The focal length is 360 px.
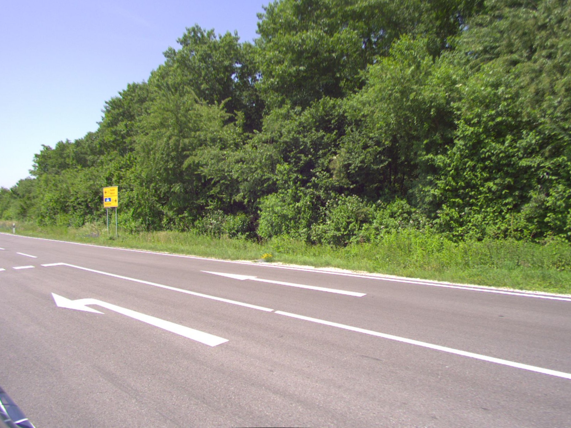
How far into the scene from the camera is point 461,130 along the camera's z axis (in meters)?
12.2

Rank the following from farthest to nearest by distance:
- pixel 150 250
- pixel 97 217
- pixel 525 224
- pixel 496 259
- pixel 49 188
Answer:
pixel 49 188
pixel 97 217
pixel 150 250
pixel 525 224
pixel 496 259

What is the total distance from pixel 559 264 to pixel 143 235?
1969 centimetres

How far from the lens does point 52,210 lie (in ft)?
136

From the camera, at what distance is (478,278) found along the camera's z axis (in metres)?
8.33

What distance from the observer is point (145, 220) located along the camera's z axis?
937 inches

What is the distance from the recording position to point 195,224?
22.0 meters

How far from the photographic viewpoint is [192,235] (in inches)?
763

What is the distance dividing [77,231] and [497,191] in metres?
31.9

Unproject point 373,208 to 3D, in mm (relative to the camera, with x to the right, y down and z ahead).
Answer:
(3584, -200, 14642)

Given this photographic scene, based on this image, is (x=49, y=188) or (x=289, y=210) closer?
(x=289, y=210)

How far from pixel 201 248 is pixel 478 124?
458 inches

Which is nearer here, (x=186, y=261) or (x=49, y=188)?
(x=186, y=261)

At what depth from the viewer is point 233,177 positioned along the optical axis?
1943cm

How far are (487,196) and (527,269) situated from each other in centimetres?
357

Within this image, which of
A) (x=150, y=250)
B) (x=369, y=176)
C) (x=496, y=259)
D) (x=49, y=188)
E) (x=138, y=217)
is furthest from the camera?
(x=49, y=188)

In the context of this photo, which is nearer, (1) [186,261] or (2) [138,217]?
(1) [186,261]

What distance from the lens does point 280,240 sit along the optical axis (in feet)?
47.5

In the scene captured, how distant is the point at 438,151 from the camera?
12.7 metres

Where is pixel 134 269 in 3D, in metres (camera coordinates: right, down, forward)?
(-4.46, 1.58, 10.34)

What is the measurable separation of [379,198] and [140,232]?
1748 cm

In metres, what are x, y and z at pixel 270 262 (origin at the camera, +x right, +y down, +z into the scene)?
(-0.48, 1.54, 11.61)

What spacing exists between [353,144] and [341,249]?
4945 mm
